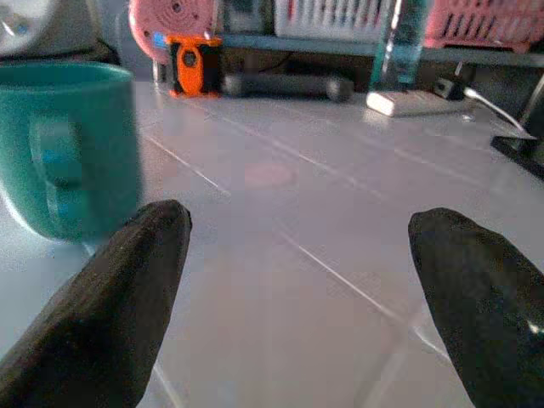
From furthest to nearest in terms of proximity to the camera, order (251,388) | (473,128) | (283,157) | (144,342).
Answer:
(473,128)
(283,157)
(251,388)
(144,342)

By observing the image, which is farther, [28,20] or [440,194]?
[28,20]

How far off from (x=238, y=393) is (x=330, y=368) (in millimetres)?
40

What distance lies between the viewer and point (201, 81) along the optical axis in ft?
1.648

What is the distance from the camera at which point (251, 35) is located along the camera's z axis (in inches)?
22.54

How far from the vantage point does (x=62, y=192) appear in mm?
170

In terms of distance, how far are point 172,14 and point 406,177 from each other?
431 mm

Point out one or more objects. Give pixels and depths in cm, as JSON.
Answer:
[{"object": "mug", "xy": [68, 144], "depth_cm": 15.9}]

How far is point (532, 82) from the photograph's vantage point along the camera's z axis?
2.040 feet

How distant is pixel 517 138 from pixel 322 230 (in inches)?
13.61

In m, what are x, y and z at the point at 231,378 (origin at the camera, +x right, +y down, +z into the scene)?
(-0.016, 0.072, 0.137)

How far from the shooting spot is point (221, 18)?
55.2 cm

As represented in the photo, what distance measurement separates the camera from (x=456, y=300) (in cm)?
7.7

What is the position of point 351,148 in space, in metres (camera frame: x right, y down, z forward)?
(0.086, -0.055, 0.369)

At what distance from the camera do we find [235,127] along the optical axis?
0.400m

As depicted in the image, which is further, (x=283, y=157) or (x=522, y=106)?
(x=522, y=106)

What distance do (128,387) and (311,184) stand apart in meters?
0.239

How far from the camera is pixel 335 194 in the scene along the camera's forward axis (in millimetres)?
279
